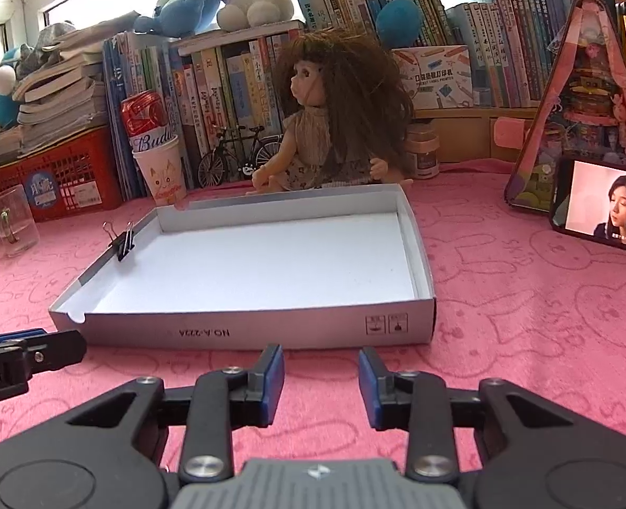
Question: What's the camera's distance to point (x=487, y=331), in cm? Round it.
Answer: 25 centimetres

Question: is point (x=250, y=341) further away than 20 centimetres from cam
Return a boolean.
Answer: true

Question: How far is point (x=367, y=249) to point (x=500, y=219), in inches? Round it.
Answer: 6 inches

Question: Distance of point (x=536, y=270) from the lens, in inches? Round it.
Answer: 12 inches

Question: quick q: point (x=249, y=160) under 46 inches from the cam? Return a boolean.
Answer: true

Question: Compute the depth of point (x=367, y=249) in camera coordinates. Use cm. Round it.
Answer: 37 centimetres

